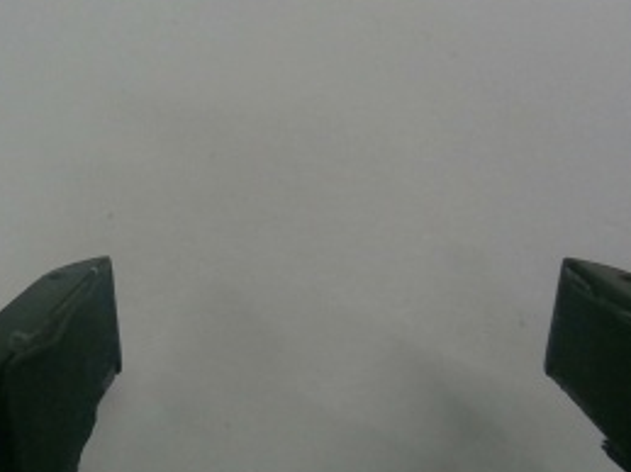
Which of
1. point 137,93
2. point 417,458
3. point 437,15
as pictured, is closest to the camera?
point 417,458

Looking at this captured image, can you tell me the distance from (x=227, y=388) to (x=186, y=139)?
0.238ft

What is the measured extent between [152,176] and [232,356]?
5.5 centimetres

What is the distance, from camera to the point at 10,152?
0.141 metres

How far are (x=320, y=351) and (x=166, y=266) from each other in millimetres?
44

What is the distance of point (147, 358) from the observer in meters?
0.120

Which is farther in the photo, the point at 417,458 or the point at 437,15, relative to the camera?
the point at 437,15

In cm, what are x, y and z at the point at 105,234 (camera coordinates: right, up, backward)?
(-5.4, 0.0, -13.3)

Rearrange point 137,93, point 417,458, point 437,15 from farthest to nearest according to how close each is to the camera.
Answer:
1. point 437,15
2. point 137,93
3. point 417,458

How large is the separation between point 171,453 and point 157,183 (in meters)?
0.070

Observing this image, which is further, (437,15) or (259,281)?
(437,15)

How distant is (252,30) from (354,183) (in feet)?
0.221

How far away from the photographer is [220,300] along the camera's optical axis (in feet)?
0.425

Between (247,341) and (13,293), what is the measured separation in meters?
0.057

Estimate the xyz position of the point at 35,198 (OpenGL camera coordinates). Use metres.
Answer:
(-0.074, 0.010, -0.135)

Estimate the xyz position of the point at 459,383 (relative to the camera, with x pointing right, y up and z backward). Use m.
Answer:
(0.035, -0.036, -0.129)

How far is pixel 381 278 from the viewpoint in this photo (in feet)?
0.457

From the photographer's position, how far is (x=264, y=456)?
0.373 feet

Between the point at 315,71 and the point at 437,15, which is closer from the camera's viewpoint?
the point at 315,71

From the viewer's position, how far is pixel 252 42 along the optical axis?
17.5cm

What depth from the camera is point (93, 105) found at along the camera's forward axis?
0.153m

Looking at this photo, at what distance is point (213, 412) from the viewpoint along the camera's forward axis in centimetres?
11.6

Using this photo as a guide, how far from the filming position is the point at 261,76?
16.8 cm
